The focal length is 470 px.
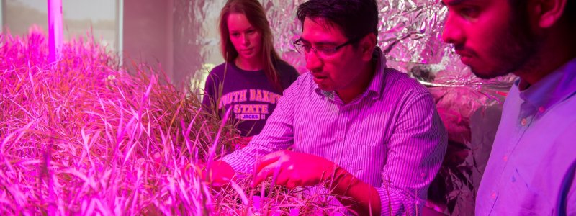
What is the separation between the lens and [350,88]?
1.22m

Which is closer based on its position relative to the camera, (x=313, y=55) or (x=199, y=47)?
(x=313, y=55)

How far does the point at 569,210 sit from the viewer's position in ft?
2.00

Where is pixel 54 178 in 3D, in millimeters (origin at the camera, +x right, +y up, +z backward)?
(-287, -86, -573)

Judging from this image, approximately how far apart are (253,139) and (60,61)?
78 cm

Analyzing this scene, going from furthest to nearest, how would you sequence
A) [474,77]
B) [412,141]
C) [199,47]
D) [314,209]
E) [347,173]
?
[199,47], [474,77], [412,141], [347,173], [314,209]

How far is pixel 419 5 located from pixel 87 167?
3.93 feet

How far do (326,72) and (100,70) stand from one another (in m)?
0.99

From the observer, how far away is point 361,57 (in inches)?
46.4

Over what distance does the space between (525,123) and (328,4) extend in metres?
0.52

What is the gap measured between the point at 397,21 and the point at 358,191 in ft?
2.99

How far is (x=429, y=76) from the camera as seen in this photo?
5.04 ft

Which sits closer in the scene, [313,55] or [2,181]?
[2,181]

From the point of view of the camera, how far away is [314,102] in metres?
1.31

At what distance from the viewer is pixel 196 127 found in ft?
3.46

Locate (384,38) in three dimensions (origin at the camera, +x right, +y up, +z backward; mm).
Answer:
(357, 256, -1720)

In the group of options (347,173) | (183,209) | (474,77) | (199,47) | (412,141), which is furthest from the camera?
(199,47)

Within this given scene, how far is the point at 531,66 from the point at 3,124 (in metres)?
1.02

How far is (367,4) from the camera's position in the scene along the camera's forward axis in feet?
3.78

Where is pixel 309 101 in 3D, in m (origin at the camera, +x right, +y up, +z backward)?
(0.06, 0.02, -1.32)

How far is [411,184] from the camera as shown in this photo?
105cm

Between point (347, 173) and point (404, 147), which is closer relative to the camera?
point (347, 173)

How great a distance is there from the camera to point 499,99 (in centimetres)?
128
